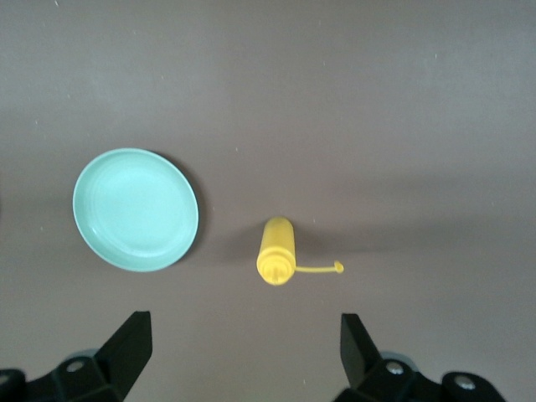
how far apart the yellow squeeze bottle @ (276,260) and the mint-green plate @ (135,204)
Roughly is fine.
Answer: 11 inches
